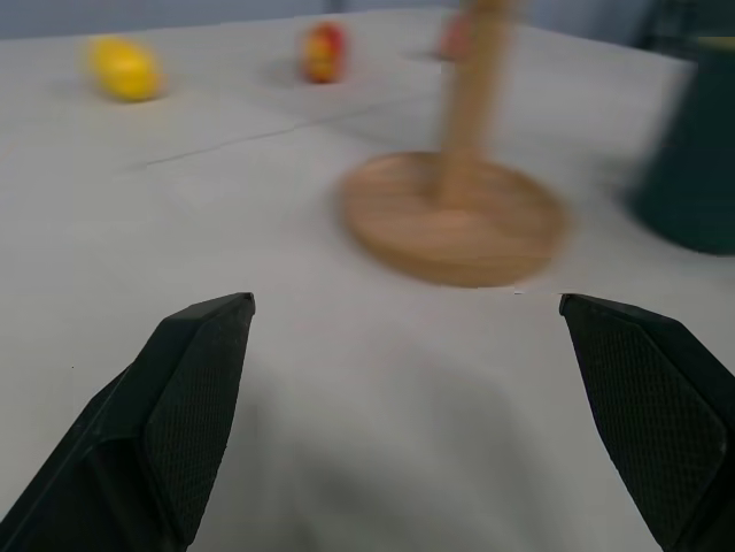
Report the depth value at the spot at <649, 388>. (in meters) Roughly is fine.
0.07 meters

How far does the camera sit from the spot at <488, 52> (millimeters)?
198 millimeters

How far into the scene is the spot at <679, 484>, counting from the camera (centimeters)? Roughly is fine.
6 centimeters

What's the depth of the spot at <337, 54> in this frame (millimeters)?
436 millimeters

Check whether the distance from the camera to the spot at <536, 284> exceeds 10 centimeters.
yes

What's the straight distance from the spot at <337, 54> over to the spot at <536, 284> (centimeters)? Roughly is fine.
33 centimeters

